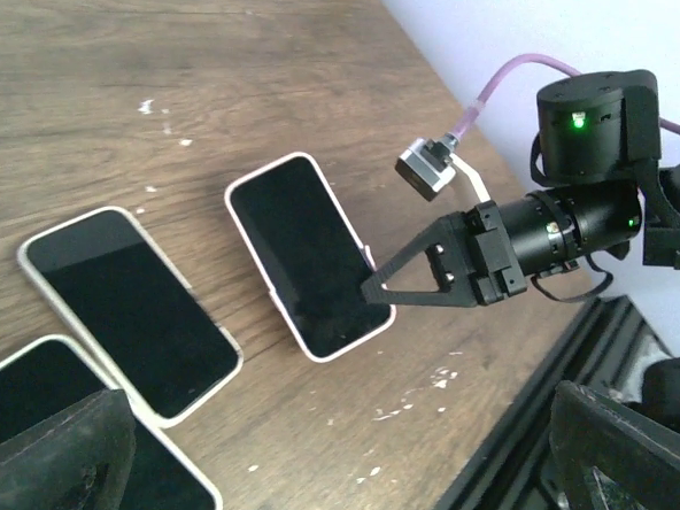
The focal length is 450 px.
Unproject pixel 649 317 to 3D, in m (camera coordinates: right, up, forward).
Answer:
(0.479, -0.097, 0.690)

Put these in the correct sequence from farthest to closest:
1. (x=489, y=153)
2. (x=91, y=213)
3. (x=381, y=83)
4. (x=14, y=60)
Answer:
1. (x=489, y=153)
2. (x=381, y=83)
3. (x=14, y=60)
4. (x=91, y=213)

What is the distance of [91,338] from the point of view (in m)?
0.28

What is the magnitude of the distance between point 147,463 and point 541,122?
329mm

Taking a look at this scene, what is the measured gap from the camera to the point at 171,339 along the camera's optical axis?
0.989 ft

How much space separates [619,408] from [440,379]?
14.22 inches

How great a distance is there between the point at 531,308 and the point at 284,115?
374 mm

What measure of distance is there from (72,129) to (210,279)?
16.1 centimetres

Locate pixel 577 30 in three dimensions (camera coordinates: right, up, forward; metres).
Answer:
(0.335, 0.317, 0.627)

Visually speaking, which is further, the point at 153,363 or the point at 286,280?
the point at 286,280

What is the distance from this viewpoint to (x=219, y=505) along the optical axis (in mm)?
271

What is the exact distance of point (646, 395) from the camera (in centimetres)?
41.3

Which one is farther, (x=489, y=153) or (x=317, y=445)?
(x=489, y=153)

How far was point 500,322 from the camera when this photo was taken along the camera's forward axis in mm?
511

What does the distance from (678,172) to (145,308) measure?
1.236ft

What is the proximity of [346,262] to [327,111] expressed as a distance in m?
0.25

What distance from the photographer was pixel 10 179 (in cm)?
30.7

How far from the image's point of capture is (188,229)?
36.1cm

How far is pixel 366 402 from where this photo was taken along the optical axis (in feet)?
1.22

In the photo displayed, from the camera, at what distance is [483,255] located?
11.47 inches

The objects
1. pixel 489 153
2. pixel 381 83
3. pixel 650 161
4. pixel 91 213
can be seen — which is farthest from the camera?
pixel 489 153

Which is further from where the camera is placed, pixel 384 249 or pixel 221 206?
pixel 384 249

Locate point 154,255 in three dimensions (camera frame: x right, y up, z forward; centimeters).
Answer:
(-13.3, 0.0, 32.2)
